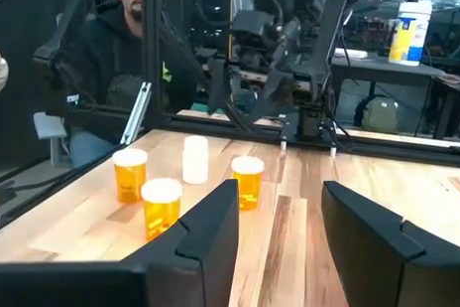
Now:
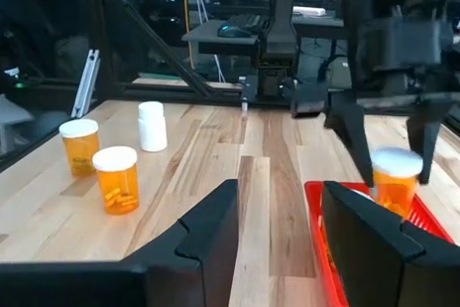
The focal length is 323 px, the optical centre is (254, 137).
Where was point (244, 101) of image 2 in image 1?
[283, 140]
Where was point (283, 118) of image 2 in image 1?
[321, 160]
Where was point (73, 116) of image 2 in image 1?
[122, 143]
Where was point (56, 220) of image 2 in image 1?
[101, 244]
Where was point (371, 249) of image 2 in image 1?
on the gripper
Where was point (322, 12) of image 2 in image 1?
[364, 55]
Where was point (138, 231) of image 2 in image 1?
hidden
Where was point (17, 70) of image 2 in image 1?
[77, 96]
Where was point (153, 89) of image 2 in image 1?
[196, 122]
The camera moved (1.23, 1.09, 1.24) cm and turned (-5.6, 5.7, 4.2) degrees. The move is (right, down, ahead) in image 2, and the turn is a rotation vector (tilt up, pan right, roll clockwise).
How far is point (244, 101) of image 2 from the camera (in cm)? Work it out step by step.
In image 1: (283, 140)
Lens distortion: small
With the camera's turn undone = (283, 140) rotated by (5.6, -5.7, -4.2) degrees = (250, 107)
Shift in x = 250 − 244 = 6 px, too small to triangulate
Depth by eye ≈ 68.8 cm
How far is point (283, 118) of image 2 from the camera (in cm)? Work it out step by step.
In image 1: (321, 160)
Lens distortion: small
With the camera's turn undone = (321, 160) rotated by (5.6, -5.7, -4.2) degrees = (288, 125)
Shift in y = 125 − 118 = 7 px, too small to triangulate
Depth by eye ≈ 65.6 cm
